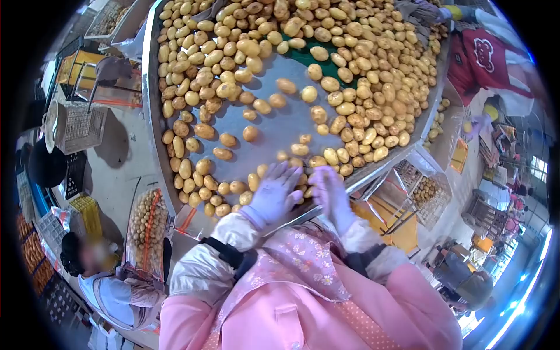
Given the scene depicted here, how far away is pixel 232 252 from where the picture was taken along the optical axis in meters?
0.34

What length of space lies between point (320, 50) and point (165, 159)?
53.1cm

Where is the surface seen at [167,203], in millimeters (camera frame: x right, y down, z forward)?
(-354, 55, 440)

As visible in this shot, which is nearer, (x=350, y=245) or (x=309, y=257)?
(x=309, y=257)

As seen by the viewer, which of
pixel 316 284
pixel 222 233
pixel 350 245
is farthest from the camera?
pixel 350 245

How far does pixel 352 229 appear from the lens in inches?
14.52

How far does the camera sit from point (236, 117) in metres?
0.46

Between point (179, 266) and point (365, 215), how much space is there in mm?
1307

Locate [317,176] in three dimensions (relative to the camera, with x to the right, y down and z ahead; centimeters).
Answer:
(6.7, -2.1, 41.5)

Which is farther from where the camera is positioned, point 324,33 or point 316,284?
point 324,33

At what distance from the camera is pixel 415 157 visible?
2.032 ft

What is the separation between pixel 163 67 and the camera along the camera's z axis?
33.4 cm

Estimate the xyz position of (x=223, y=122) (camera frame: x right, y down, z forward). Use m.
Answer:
(-0.181, -0.176, 0.457)

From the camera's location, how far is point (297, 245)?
34.5 cm

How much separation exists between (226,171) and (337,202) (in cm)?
33.4

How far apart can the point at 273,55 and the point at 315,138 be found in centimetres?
27.9

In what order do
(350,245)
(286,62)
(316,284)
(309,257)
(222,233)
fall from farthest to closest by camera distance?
1. (286,62)
2. (350,245)
3. (222,233)
4. (309,257)
5. (316,284)

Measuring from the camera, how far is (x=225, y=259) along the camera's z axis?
1.046 feet

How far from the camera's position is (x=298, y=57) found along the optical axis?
407mm

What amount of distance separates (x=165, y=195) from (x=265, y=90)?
1.353ft

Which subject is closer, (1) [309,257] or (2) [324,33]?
(1) [309,257]

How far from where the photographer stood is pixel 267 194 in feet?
1.37

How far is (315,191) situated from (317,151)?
0.535 feet
